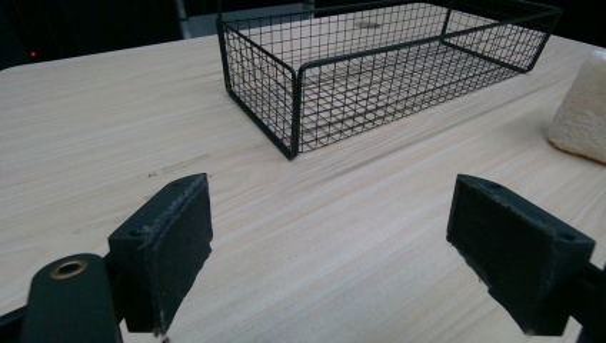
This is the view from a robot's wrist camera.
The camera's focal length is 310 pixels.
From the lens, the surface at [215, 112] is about 32.6 cm away.
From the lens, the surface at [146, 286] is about 6.4 cm away.
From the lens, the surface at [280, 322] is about 16.5 cm away.
